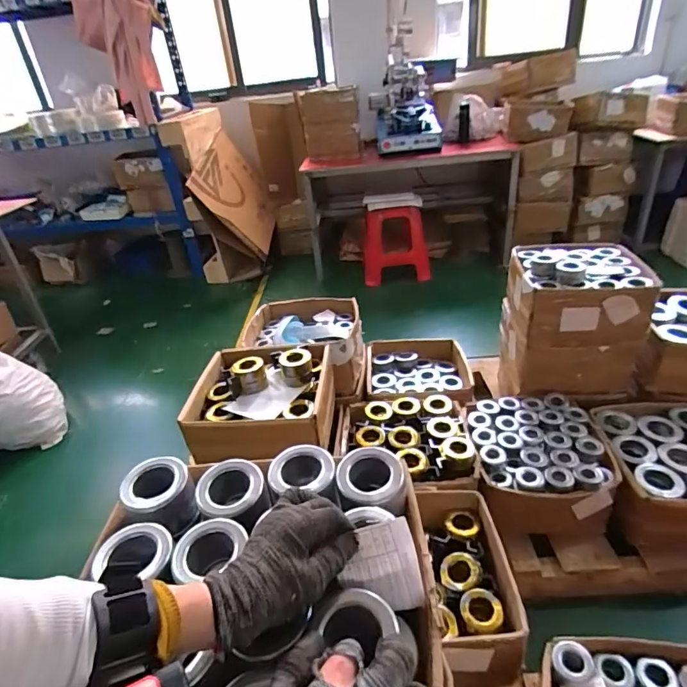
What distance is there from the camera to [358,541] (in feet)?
1.27

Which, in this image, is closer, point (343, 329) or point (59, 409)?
point (343, 329)

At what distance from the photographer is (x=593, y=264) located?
1.31m

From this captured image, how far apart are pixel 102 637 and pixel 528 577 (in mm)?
1082

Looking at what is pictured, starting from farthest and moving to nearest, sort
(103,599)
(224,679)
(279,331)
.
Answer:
(279,331) → (224,679) → (103,599)

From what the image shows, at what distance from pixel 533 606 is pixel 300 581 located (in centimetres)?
104.2

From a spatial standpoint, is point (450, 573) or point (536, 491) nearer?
point (450, 573)

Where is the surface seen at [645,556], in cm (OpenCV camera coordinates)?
(71.5, 50.4, 109.0)

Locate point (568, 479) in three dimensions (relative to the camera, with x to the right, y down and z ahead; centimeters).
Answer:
(52.0, 31.5, 106.7)

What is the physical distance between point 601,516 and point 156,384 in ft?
6.93

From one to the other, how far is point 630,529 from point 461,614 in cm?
49.8

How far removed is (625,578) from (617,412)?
428 mm

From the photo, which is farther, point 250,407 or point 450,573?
point 250,407

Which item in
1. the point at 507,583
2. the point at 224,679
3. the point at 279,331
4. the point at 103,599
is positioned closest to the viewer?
the point at 103,599

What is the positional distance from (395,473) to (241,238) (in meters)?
2.60

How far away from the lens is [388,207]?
2.70 meters

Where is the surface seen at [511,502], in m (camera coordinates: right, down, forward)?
(0.403, 0.382, 1.109)

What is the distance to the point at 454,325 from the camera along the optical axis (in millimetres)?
2395

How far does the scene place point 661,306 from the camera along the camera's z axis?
1.42 metres

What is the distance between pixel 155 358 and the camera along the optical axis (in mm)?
2488

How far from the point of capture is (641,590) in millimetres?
1111

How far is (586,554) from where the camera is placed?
112.0 centimetres

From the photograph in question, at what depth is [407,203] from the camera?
106.22 inches
